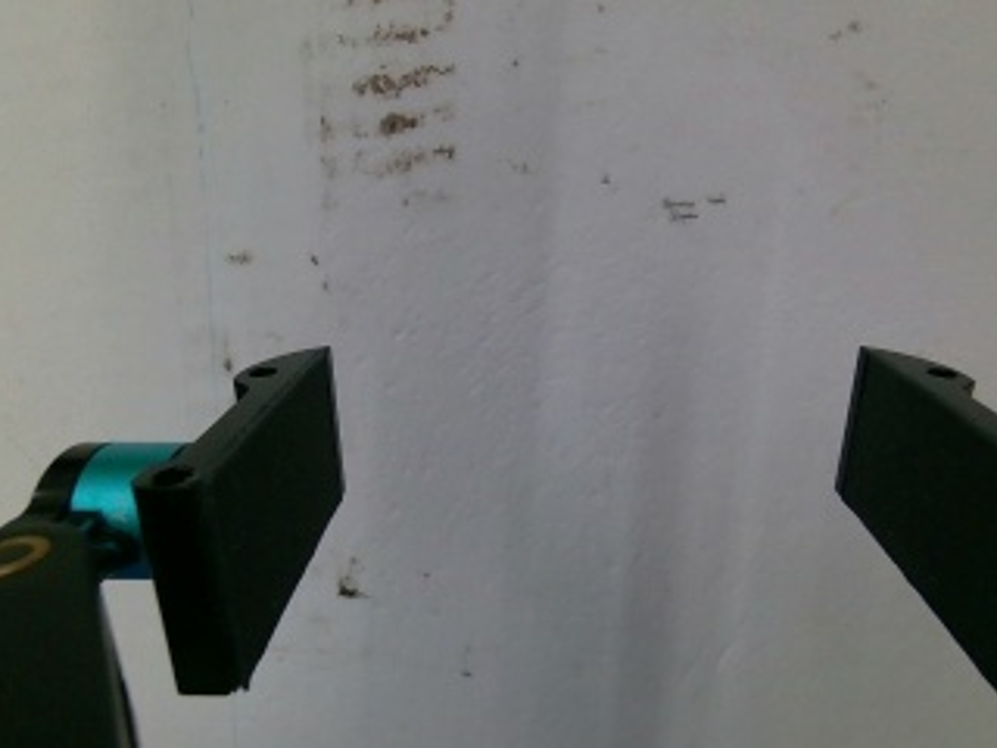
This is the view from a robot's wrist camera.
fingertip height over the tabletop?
Roughly 7.1 cm
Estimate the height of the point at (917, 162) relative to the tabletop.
Roughly 0.0 cm
